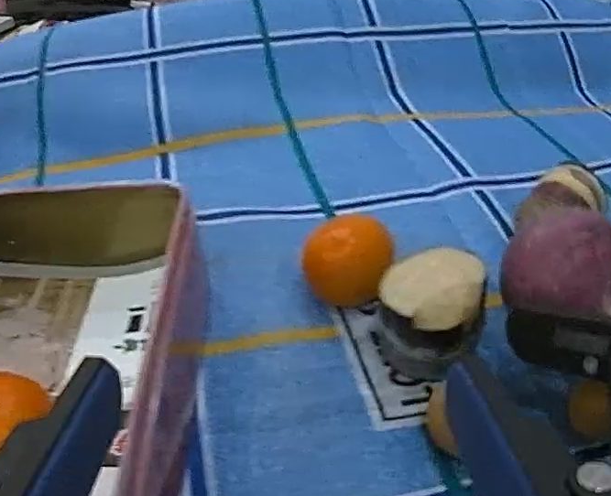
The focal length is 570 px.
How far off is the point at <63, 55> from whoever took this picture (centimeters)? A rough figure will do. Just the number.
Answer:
35
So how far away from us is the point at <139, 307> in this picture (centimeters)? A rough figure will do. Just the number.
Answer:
22
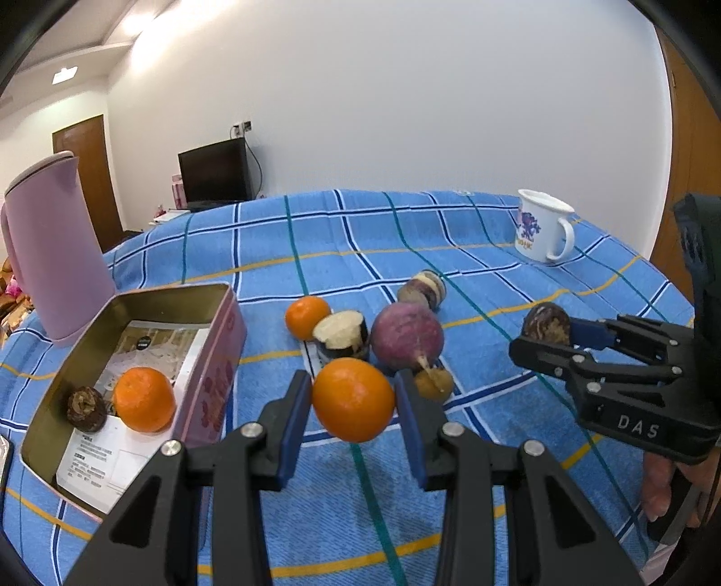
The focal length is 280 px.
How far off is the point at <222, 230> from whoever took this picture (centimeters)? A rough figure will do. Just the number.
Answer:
35
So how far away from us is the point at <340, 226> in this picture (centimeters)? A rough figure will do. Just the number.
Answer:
38
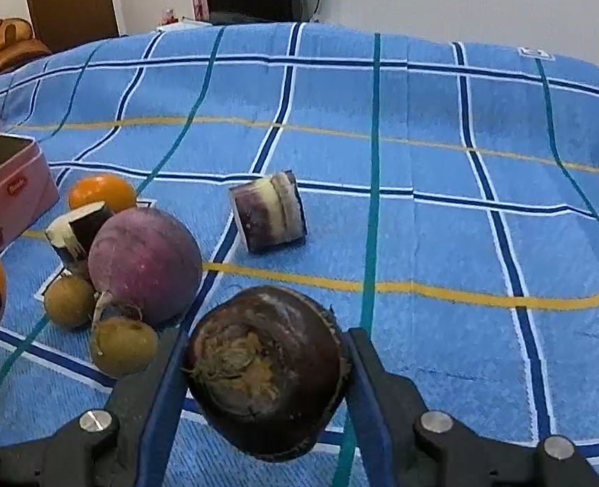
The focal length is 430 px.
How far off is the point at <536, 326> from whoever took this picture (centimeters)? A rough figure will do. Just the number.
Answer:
17
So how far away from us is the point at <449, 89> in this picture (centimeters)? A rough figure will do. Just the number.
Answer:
33
